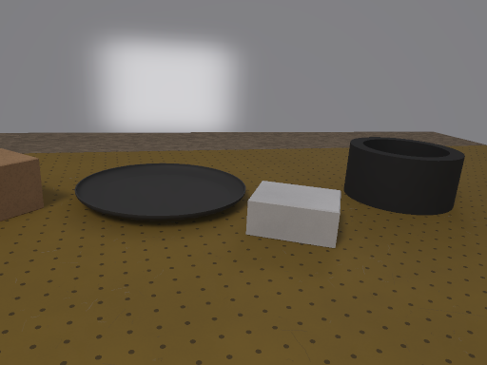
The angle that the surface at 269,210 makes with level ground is 90°.
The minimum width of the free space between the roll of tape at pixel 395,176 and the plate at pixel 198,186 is 100 millimetres.
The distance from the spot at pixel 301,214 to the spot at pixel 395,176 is 115 millimetres.
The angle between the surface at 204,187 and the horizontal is 0°.
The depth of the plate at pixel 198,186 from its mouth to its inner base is 8 millimetres.
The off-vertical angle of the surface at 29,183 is 0°.
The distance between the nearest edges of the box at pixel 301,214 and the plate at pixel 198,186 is 15 millimetres.
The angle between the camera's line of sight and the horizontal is 17°.
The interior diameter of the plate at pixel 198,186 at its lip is 140 millimetres.
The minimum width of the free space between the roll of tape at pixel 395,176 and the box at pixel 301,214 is 57 millimetres.
